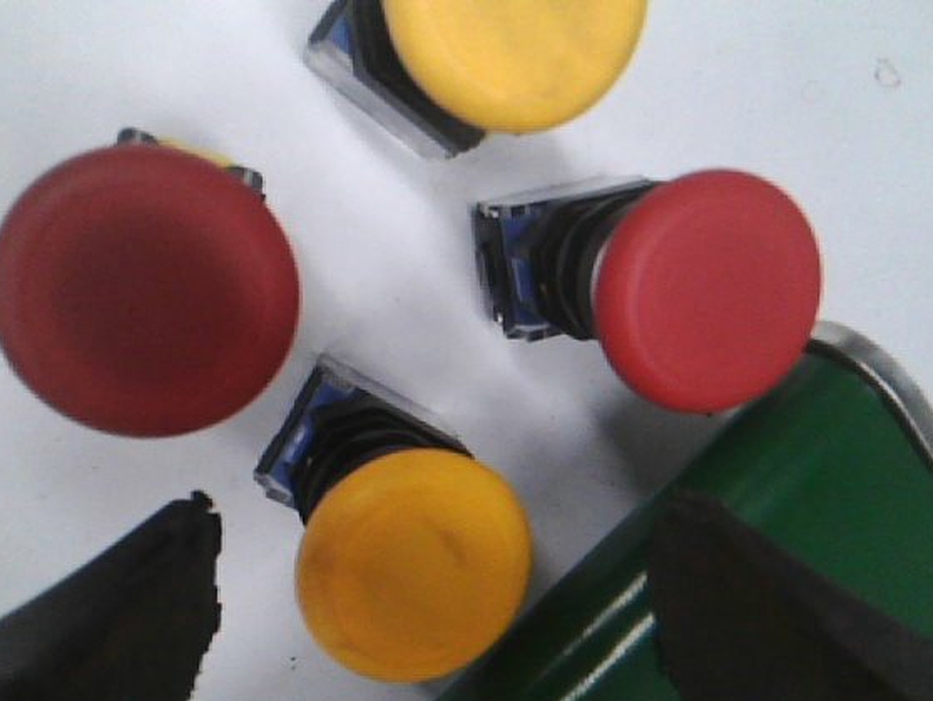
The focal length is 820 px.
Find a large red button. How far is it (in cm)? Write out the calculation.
Position in the image: (144, 290)
Endpoints: (98, 428), (189, 153)
Apparent size = sqrt((189 - 98)^2 + (428 - 153)^2) = 290 px
Physical size: about 3.8 cm
Distance from the camera = focal length * physical size / apparent size = 820 * 3.8 / 290 = 10.7 cm
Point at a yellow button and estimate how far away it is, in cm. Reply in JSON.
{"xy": [410, 564], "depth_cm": 12.8}
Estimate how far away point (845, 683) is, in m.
0.075
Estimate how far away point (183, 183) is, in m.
0.104
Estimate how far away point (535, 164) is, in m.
0.197
